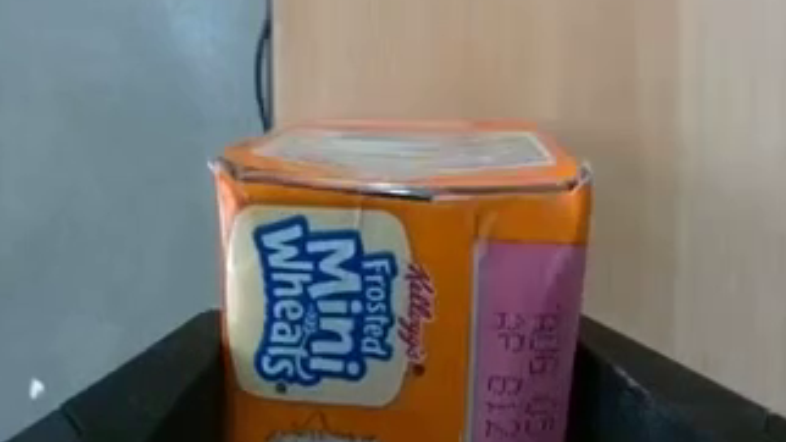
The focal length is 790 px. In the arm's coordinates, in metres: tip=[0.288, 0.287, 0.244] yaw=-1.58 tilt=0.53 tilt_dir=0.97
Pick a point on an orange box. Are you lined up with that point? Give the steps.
Orange box: at (406, 225)
Going straight down, the gripper lands at: (400, 349)
Gap right in the image ≈ 0.010 m
Gap up in the image ≈ 0.020 m
Image right, in the arm's axes = (cos(yaw), sin(yaw)) = (cos(-1.58), sin(-1.58)) = (-0.009, -1.000)
Image up, in the arm's axes = (-sin(yaw), cos(yaw)) = (1.000, -0.009)
Move = gap right * image right + gap up * image up = 0.010 * (-0.009, -1.000) + 0.020 * (1.000, -0.009) = (0.020, -0.010) m
Target = tip + move = (0.288, 0.287) + (0.020, -0.010) = (0.308, 0.277) m
Distance to move = sqrt(0.020^2 + (-0.010)^2) = 0.022 m
Lined up (within 0.02 m)? 0.022 >= 0.02, so no
